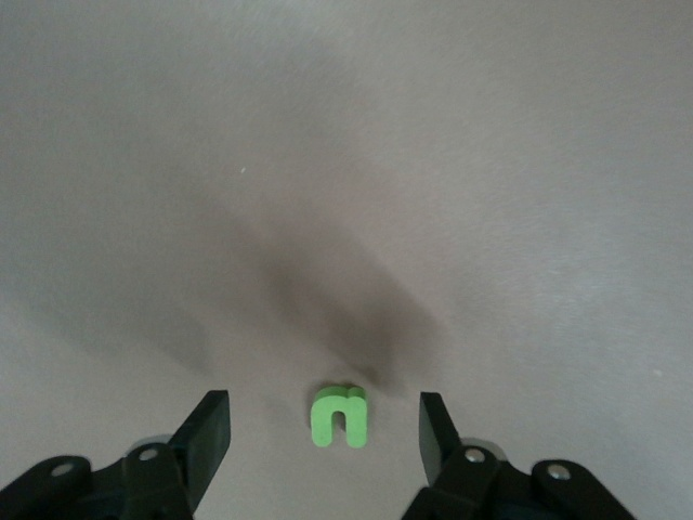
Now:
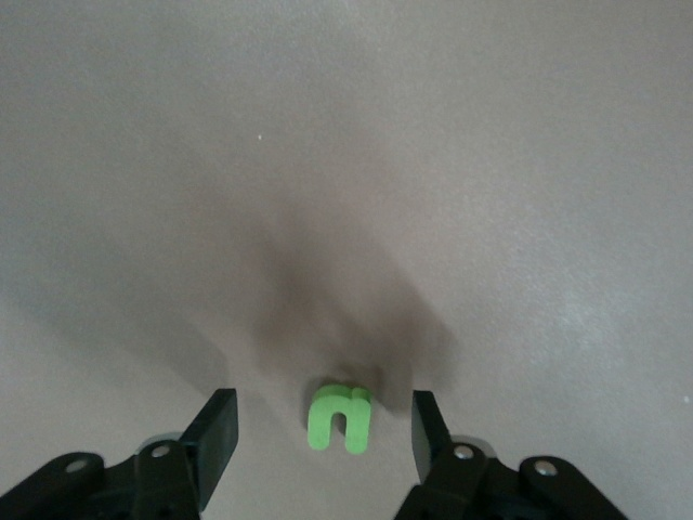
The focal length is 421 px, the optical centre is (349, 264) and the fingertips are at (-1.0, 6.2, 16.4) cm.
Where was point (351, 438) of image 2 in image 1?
[351, 433]
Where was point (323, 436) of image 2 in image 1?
[325, 433]
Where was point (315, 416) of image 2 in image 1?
[317, 415]
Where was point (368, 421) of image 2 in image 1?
[366, 417]
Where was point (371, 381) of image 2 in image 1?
[366, 380]
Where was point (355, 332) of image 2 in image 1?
[348, 334]
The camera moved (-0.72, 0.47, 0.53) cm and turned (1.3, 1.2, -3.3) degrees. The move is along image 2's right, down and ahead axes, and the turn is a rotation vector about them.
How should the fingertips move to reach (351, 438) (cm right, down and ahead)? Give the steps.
In image 1: (351, 433)
Lens distortion: small
Corrected for the turn = (351, 433) rotated by (-1.3, -1.2, 3.3) degrees = (332, 444)
Parallax in x = 332 - 351 = -19 px
Pixels from centre = 332 - 349 = -17 px
Depth = (focal length * move right - pixels from centre * move ahead) / parallax = (421 * (-0.72) - (-17) * 0.53) / (-19) = (-303.12 - (-9.01)) / (-19) = -294.11 / (-19) = 15.5 cm
Right of the camera = (x - centre x) * depth / focal length = (351 - 349) * 15.5 / 421 = 0.1 cm
Down from the camera = (y - centre y) * depth / focal length = (438 - 264) * 15.5 / 421 = 6.4 cm
From the fingertips = (right, down, depth) - fingertips = (0.1, 6.4, 15.5) - (-1.0, 6.2, 16.4) = (1.1, 0.2, -0.9) cm
Between the fingers? yes
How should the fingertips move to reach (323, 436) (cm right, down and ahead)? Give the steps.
In image 1: (325, 433)
Lens distortion: small
Corrected for the turn = (325, 433) rotated by (-1.3, -1.2, 3.3) degrees = (306, 443)
Parallax in x = 306 - 323 = -17 px
Pixels from centre = 306 - 349 = -43 px
Depth = (focal length * move right - pixels from centre * move ahead) / parallax = (421 * (-0.72) - (-43) * 0.53) / (-17) = (-303.12 - (-22.79)) / (-17) = -280.33 / (-17) = 16.5 cm
Right of the camera = (x - centre x) * depth / focal length = (323 - 349) * 16.5 / 421 = -1.0 cm
Down from the camera = (y - centre y) * depth / focal length = (436 - 264) * 16.5 / 421 = 6.7 cm
From the fingertips = (right, down, depth) - fingertips = (-1.0, 6.7, 16.5) - (-1.0, 6.2, 16.4) = (0.0, 0.5, 0.1) cm
Between the fingers? yes
